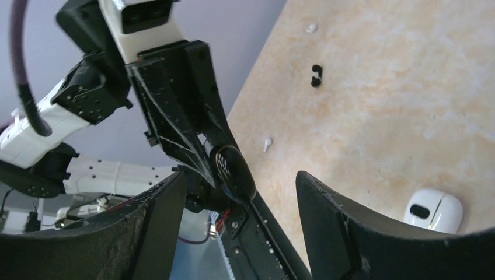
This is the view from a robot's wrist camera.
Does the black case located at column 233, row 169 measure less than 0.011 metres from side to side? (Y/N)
N
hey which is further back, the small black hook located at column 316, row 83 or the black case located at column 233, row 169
The small black hook
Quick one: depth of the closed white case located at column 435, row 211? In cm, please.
24.3 centimetres
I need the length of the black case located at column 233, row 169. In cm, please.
4.9 centimetres
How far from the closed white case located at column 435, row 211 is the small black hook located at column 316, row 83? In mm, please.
300 millimetres
